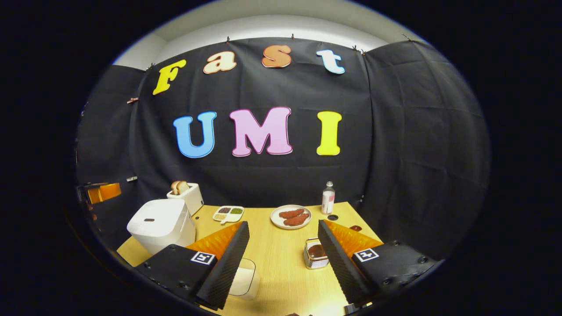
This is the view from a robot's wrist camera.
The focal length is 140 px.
Prompt: So how far away from us is the yellow worktop at (281, 245) in this picture in cm? Just the number.
Response: 45.7

Prompt: distance camera pixel (202, 118)
[cm] Just the number.
Response: 73.0

Prompt: Which of the two, pixel (380, 177) or pixel (357, 203), is further from the camera?
Response: pixel (357, 203)

Prompt: How far back from the lens is pixel (290, 200) in cm? Just the number.
Response: 89.0

Prompt: Tell me how far into the scene pixel (292, 121) sits, measured from the camera. [cm] Just the number.
Response: 80.4

Prompt: Give the depth of pixel (301, 267) relative to the camera. [cm] Just the number.
Response: 33.4

